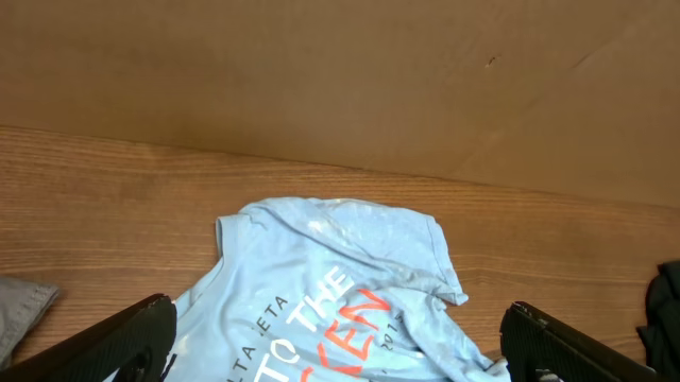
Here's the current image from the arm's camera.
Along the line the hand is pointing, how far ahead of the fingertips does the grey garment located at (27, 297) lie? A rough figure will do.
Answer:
141 mm
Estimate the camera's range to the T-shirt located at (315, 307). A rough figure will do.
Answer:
406 mm
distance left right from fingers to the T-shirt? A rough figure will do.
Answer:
left 32 mm
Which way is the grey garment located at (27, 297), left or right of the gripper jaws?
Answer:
left
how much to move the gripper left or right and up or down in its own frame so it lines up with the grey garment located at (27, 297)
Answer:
left 257 mm, down 128 mm
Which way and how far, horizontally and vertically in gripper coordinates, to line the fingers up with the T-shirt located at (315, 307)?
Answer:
left 32 mm, down 228 mm
